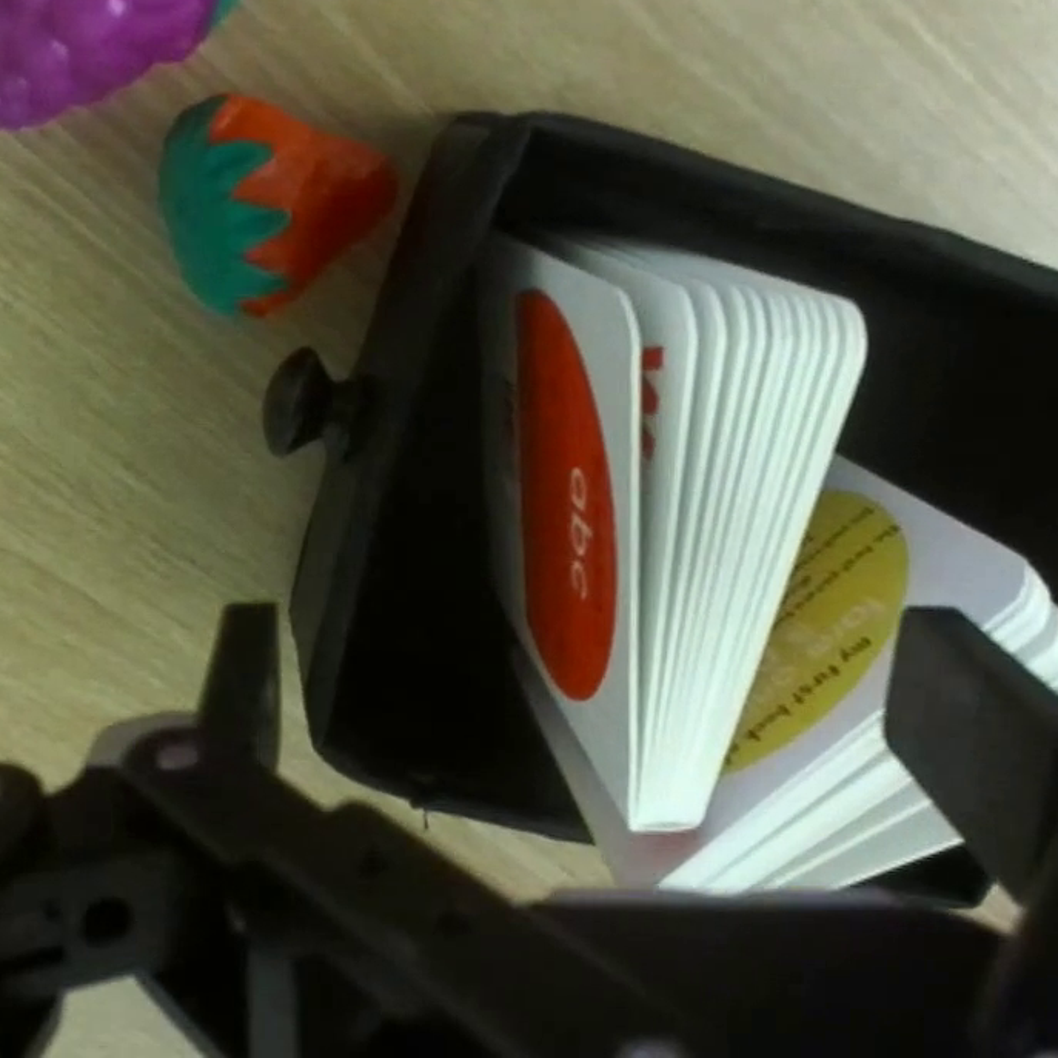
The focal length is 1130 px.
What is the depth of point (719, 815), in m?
0.200
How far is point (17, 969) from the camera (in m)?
0.108
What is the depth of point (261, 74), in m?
0.252
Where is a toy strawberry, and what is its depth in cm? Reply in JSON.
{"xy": [311, 204], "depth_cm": 22.5}
